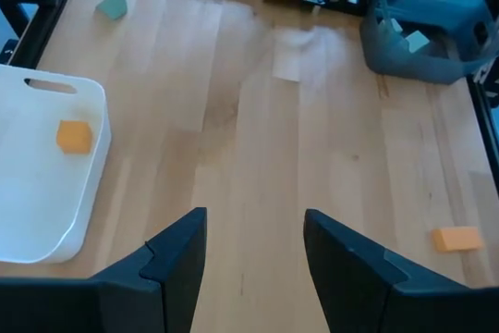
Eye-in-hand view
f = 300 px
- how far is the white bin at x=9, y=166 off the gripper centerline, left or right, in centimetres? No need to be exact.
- 28 cm left or so.
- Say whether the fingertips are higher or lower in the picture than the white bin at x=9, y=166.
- In the picture, the fingertips appear lower than the white bin at x=9, y=166.
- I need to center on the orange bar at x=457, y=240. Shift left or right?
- Confirmed: right.
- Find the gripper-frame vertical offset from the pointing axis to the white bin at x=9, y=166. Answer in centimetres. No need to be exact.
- You'd move 6 cm down.
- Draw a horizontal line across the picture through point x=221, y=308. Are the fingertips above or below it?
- In the picture, the fingertips are above point x=221, y=308.
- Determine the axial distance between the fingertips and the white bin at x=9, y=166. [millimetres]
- About 243 mm.
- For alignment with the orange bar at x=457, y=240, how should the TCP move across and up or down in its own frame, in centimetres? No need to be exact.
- You'd move 30 cm right and 17 cm down.
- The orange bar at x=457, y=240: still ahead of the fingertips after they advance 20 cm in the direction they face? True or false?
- True.
